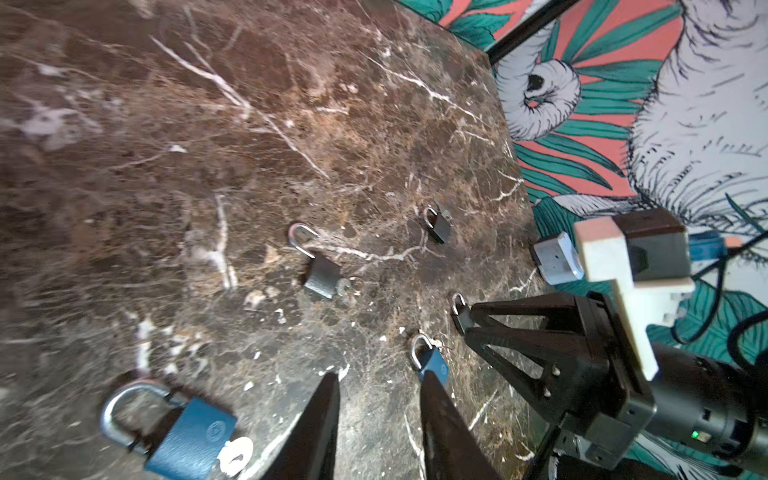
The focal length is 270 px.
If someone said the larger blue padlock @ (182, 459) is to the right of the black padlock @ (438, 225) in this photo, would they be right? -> no
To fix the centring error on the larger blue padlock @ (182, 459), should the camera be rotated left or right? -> left
